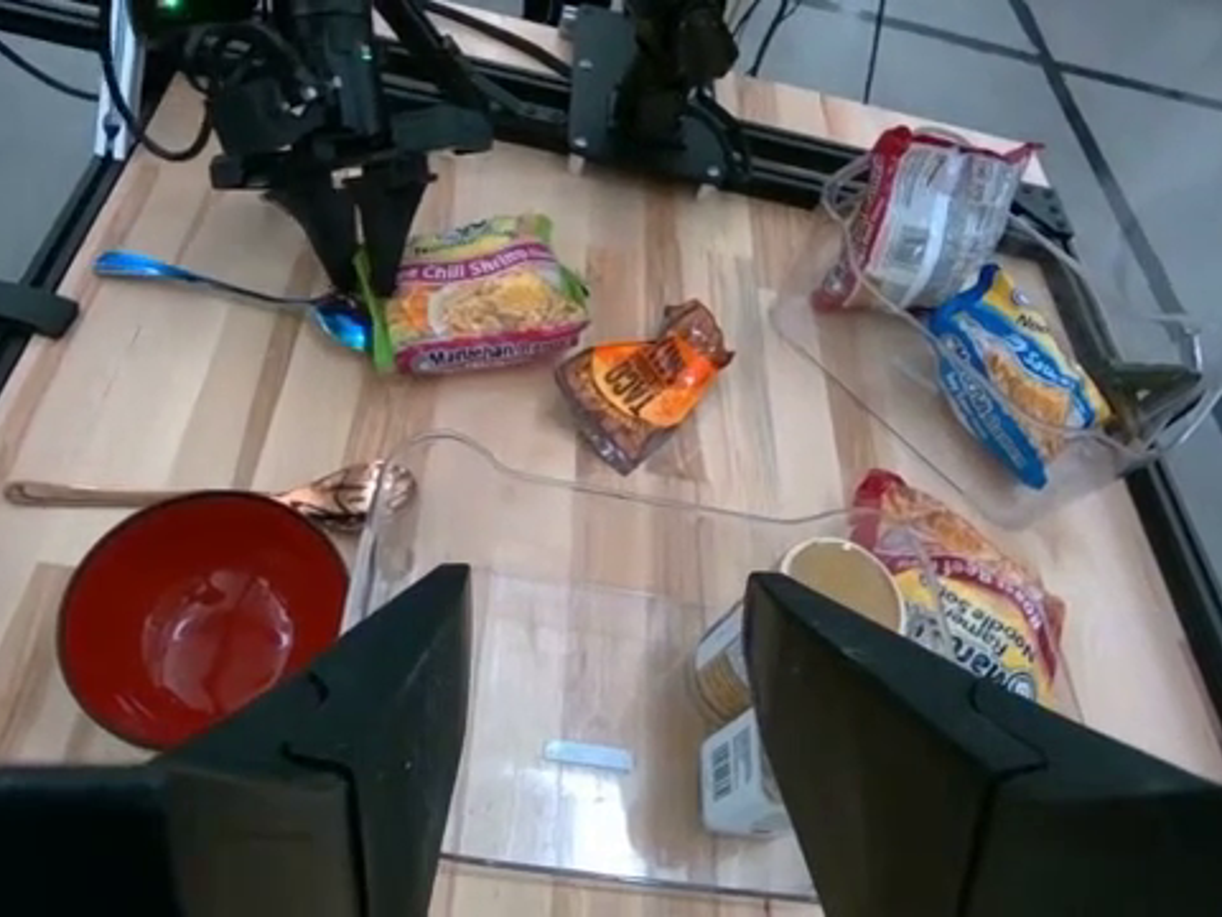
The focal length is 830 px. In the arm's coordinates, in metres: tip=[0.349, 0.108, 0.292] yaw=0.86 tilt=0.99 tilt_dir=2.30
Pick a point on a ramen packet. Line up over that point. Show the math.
Ramen packet: at (1001, 612)
Going straight down, the gripper lands at: (419, 910)
Error right in the picture ≈ 0.299 m
Error up in the picture ≈ 0.146 m
Picture right, in the arm's axes = (cos(yaw), sin(yaw)) = (cos(0.86), sin(0.86)) = (0.652, 0.758)
Picture up, in the arm's axes = (-sin(yaw), cos(yaw)) = (-0.758, 0.652)
Move = error right × picture right + error up × picture up = 0.299 × (0.652, 0.758) + 0.146 × (-0.758, 0.652) = (0.084, 0.322) m
Target = tip + move = (0.349, 0.108) + (0.084, 0.322) = (0.433, 0.430) m
Distance to move = √(0.084² + 0.322²) = 0.333 m
Already lined up (within 0.02 m)? 0.333 ≥ 0.02, so no
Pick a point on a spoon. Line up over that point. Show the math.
Spoon: at (339, 314)
Going straight down, the gripper lands at: (419, 910)
Error right in the picture ≈ -0.078 m
Error up in the picture ≈ 0.316 m
Picture right, in the arm's axes = (cos(yaw), sin(yaw)) = (cos(0.86), sin(0.86)) = (0.652, 0.758)
Picture up, in the arm's axes = (-sin(yaw), cos(yaw)) = (-0.758, 0.652)
Move = error right × picture right + error up × picture up = -0.078 × (0.652, 0.758) + 0.316 × (-0.758, 0.652) = (-0.290, 0.147) m
Target = tip + move = (0.349, 0.108) + (-0.290, 0.147) = (0.059, 0.255) m
Distance to move = √((-0.290)² + 0.147²) = 0.325 m
Already lined up (within 0.02 m)? 0.325 ≥ 0.02, so no
